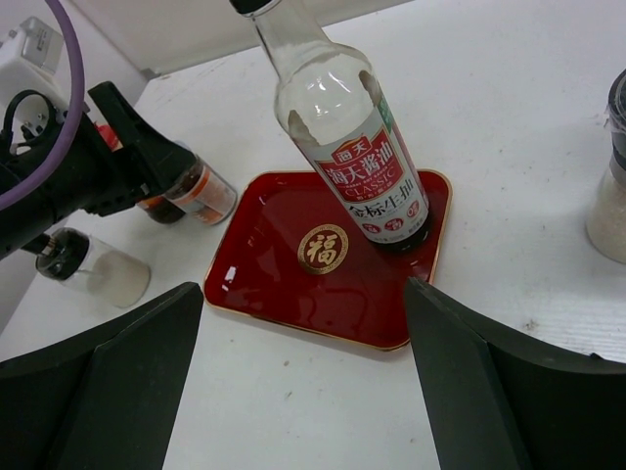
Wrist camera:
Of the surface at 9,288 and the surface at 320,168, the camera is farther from the surface at 9,288.
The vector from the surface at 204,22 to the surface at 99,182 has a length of 50 cm.
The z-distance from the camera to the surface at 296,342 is 35 cm.
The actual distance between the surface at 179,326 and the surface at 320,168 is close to 15 cm.
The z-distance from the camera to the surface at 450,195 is 33 cm.
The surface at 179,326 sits 12 cm from the camera.
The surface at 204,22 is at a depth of 69 cm.
